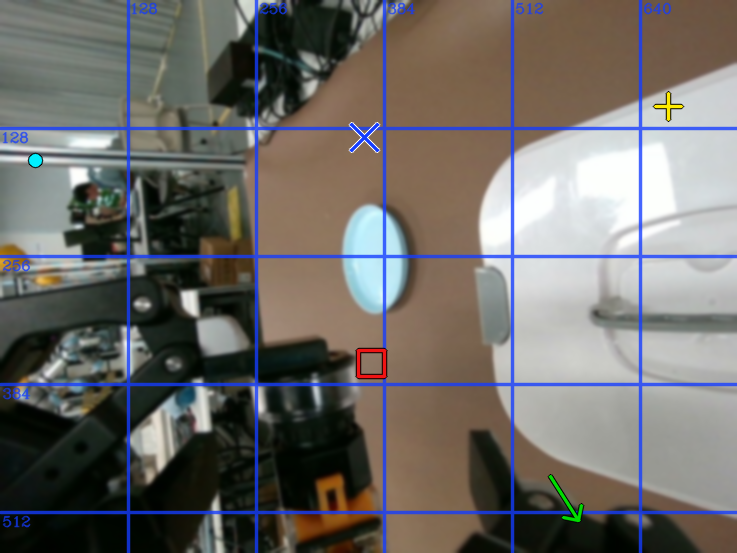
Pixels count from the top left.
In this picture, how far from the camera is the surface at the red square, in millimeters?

about 834 millimeters

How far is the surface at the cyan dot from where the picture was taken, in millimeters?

about 1052 millimeters

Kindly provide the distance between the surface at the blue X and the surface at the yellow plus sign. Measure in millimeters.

about 585 millimeters

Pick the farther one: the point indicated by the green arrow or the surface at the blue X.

the surface at the blue X

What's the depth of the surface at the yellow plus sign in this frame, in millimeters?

about 248 millimeters

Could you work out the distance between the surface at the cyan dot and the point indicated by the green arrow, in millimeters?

about 1318 millimeters

